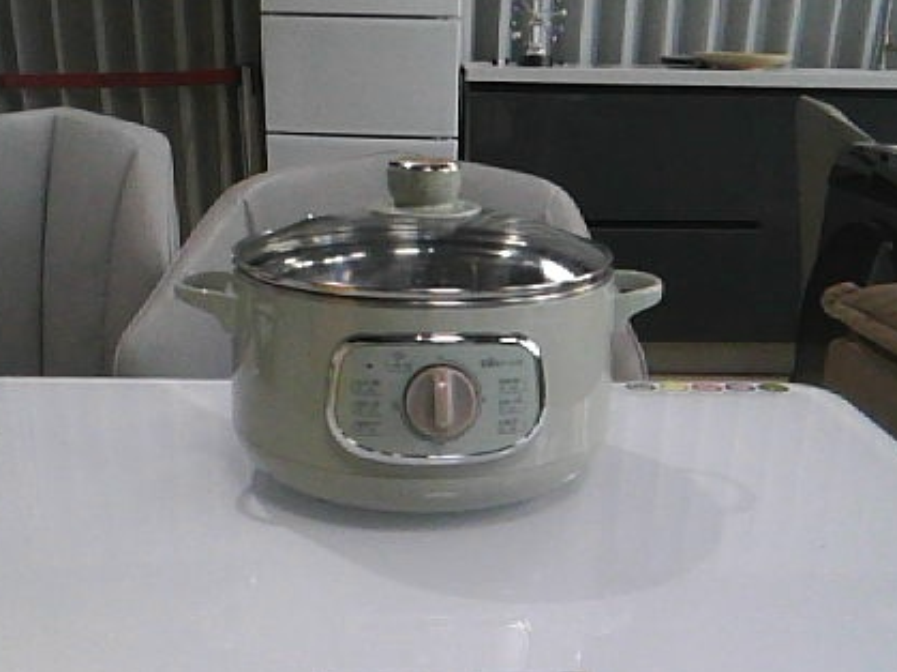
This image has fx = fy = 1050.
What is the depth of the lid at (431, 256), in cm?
64.9
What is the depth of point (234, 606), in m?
0.536
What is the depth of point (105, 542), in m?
0.603
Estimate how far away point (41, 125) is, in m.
1.477
